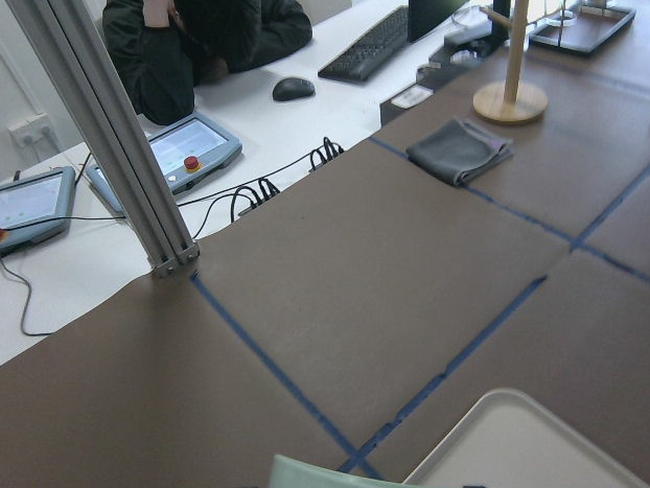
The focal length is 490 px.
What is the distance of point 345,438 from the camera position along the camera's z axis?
1.610 ft

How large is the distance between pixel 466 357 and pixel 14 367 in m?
0.559

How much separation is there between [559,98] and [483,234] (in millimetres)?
388

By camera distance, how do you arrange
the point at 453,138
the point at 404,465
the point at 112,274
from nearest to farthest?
the point at 404,465 < the point at 453,138 < the point at 112,274

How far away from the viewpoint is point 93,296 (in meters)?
0.851

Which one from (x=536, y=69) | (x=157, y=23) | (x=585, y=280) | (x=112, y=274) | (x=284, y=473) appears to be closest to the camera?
(x=284, y=473)

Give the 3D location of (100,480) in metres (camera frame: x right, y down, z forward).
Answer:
(-0.230, 0.242, 0.495)

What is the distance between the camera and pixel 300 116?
1.165 m

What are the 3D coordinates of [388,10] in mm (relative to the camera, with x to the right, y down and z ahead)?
(200, -736, 1540)

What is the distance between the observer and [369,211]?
0.734 meters

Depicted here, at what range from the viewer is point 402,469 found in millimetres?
461

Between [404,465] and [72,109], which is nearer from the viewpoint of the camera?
[404,465]

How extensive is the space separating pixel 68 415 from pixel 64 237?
1.728ft

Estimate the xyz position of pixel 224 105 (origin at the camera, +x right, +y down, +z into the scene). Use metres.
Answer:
(-0.260, -0.359, 1.259)

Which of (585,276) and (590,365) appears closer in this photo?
(590,365)

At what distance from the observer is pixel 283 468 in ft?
0.610

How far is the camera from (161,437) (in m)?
0.521

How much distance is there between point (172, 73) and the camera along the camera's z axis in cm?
114.3

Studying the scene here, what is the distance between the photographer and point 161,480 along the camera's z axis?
48.8 cm

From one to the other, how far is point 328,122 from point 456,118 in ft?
1.205

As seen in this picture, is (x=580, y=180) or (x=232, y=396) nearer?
(x=232, y=396)

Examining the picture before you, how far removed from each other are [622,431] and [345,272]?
351 mm

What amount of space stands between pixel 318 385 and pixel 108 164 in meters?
0.348
